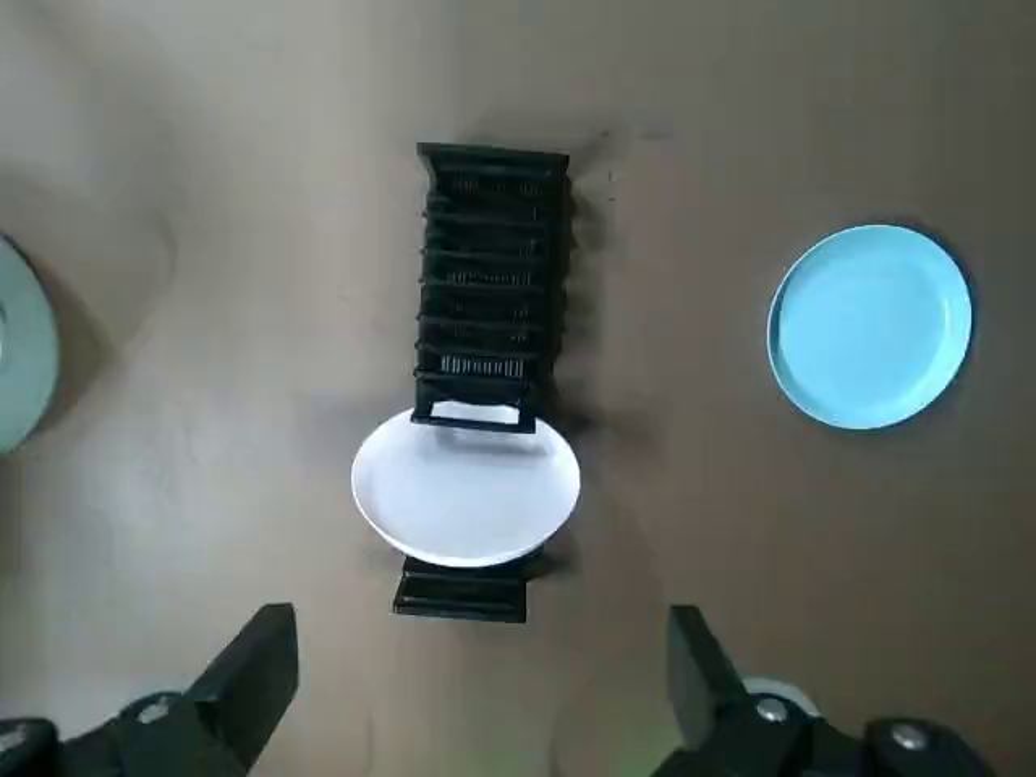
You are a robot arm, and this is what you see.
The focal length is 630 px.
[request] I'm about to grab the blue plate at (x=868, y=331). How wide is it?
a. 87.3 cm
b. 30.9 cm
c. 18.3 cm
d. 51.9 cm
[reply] c
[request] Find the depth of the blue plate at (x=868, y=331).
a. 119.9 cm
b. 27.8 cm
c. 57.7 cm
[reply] c
